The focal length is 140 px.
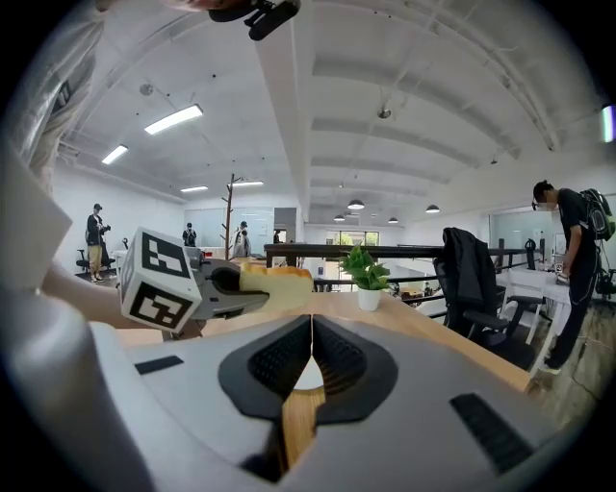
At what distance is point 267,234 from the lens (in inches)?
209.29

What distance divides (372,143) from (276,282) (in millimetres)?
4320

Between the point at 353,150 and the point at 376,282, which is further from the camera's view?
the point at 353,150

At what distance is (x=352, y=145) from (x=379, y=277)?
4.01 metres

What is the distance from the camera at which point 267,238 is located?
531.2 centimetres

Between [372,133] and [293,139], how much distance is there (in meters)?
2.62

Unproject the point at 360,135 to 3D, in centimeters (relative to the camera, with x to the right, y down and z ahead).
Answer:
(116.0, -264.4, 289.9)

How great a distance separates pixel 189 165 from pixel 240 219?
108.33 inches

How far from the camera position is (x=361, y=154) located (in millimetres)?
3711

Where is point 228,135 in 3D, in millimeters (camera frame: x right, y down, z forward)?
(-2082, -2765, 2829)

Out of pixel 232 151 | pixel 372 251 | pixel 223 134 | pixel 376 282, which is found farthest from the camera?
pixel 232 151

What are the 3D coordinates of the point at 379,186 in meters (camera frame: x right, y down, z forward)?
(2.611, -2.256, 5.099)

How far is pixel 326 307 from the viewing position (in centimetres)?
61.1

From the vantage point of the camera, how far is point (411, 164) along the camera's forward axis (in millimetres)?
3802

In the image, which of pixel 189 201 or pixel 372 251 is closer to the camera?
pixel 372 251

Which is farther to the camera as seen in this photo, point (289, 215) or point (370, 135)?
point (289, 215)

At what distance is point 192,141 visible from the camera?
2748 millimetres

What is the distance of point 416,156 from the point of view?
3.31 metres

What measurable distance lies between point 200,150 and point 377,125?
4782 mm

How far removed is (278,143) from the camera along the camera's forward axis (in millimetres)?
3393

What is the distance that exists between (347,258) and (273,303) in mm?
443

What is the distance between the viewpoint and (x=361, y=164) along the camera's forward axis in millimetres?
4108

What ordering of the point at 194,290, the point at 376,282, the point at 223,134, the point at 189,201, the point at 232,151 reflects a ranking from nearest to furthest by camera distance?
the point at 194,290
the point at 376,282
the point at 223,134
the point at 232,151
the point at 189,201
